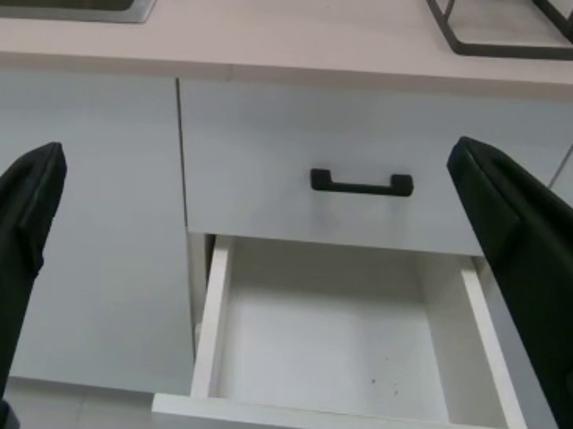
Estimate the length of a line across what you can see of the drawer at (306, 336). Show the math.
Physical size ≈ 31.7 cm
Edge pixels: (201, 328), (500, 353)
Apparent size = √((500 − 201)² + (353 − 328)²) = 300 px
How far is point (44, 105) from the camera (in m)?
0.493
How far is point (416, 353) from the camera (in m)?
0.671
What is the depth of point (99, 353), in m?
0.789
